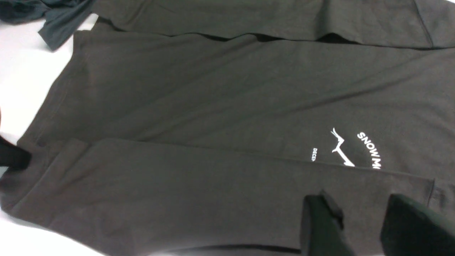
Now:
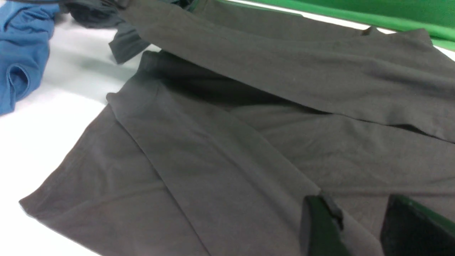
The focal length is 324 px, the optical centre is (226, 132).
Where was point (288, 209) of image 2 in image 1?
[236, 138]
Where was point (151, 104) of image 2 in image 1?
[92, 79]
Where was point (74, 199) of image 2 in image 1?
[37, 181]
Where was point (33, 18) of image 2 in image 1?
out of view
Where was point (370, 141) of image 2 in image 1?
[299, 62]
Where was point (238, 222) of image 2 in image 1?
[194, 160]
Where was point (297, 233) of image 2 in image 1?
[249, 156]
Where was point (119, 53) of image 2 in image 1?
[52, 40]
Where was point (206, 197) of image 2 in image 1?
[161, 147]
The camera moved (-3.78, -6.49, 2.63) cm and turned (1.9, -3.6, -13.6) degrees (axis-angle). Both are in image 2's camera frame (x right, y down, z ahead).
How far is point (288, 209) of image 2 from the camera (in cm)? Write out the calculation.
Same point in image 1: (236, 138)
Lens distortion: small
Corrected for the turn = (236, 138) rotated by (-1.9, 3.6, 13.6) degrees = (253, 153)
Shift in y = 153 - 209 = -56 px
Pixels from centre = 153 - 132 = 21 px
Depth = (focal length * move down - pixels from centre * move ahead) / shift = (324 * (-6.49) - 21 * 2.63) / (-56) = (-2102.76 - 55.23) / (-56) = -2157.99 / (-56) = 38.5 cm
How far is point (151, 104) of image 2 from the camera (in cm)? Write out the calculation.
Same point in image 1: (92, 79)
Lens distortion: small
Corrected for the turn = (92, 79) rotated by (-1.9, 3.6, 13.6) degrees = (130, 64)
Shift in y = 64 - 104 = -40 px
Pixels from centre = 64 - 132 = -68 px
Depth = (focal length * move down - pixels from centre * move ahead) / shift = (324 * (-6.49) - (-68) * 2.63) / (-40) = (-2102.76 - (-178.84)) / (-40) = -1923.92 / (-40) = 48.1 cm
